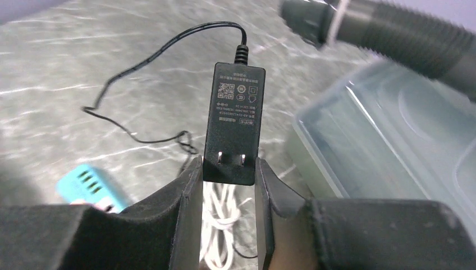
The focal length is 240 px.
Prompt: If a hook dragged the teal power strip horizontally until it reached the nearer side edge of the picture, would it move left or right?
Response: Left

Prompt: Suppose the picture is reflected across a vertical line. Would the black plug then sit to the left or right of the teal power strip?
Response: Left

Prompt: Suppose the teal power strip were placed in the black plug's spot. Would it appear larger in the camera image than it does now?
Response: Yes

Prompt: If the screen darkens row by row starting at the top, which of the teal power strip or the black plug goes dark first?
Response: The black plug

